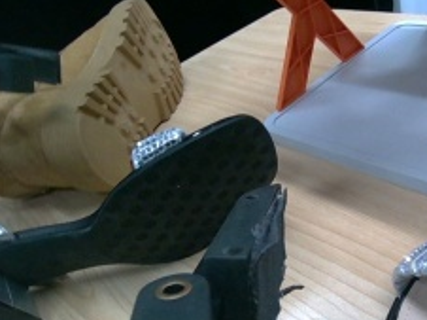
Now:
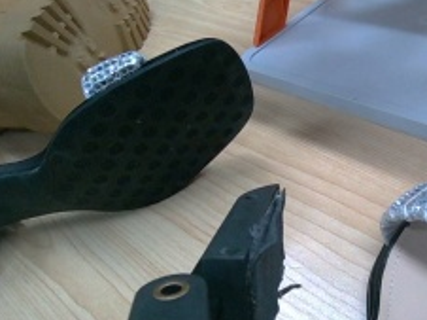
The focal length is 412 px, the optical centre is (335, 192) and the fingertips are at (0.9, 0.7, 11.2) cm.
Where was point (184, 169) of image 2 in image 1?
[214, 226]
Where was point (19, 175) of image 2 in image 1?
[73, 233]
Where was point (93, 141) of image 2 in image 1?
[139, 204]
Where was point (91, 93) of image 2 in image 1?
[140, 164]
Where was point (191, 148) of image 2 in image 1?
[222, 208]
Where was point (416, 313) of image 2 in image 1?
out of view
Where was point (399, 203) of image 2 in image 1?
[409, 259]
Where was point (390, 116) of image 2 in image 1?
[401, 175]
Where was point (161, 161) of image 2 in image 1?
[195, 220]
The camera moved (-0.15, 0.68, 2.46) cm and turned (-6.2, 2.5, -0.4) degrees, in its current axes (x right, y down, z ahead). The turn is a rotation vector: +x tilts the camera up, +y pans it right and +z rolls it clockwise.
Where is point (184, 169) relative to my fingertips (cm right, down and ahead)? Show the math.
Match in image 1: (214, 226)
Lens distortion: small
With the camera's turn undone = (214, 226) rotated by (6.2, -2.5, 0.4) degrees = (195, 181)
Disparity in y = 181 - 169 = 12 px
Pixels from centre = 181 - 192 = -11 px
Depth = (focal length * move down - pixels from centre * move ahead) / disparity = (412 * 0.68 - (-11) * 2.46) / 12 = (280.16 - (-27.06)) / 12 = 307.22 / 12 = 25.6 cm
Right of the camera = (x - centre x) * depth / focal length = (184 - 335) * 25.6 / 412 = -9.4 cm
Down from the camera = (y - centre y) * depth / focal length = (169 - 192) * 25.6 / 412 = -1.4 cm
From the fingertips = (right, down, depth) - fingertips = (-9.4, -1.4, 25.6) - (0.9, 0.7, 11.2) = (-10.3, -2.1, 14.4) cm
Would the fingertips close on that exact spot? no
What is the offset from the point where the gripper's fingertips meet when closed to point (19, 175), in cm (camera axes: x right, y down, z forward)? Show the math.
Match in image 1: (73, 233)
Lens distortion: small
With the camera's turn undone = (73, 233) rotated by (6.2, -2.5, 0.4) degrees = (48, 187)
Disparity in x = 48 - 19 = 29 px
Pixels from centre = 48 - 335 = -287 px
Depth = (focal length * move right - pixels from centre * move ahead) / disparity = (412 * (-0.15) - (-287) * 2.46) / 29 = (-61.8 - (-706.02)) / 29 = 644.22 / 29 = 22.2 cm
Right of the camera: about -17.2 cm
Down from the camera: about -0.9 cm
From the fingertips = (right, down, depth) - fingertips = (-17.2, -0.9, 22.2) - (0.9, 0.7, 11.2) = (-18.1, -1.6, 11.0) cm
Would the fingertips close on that exact spot? no
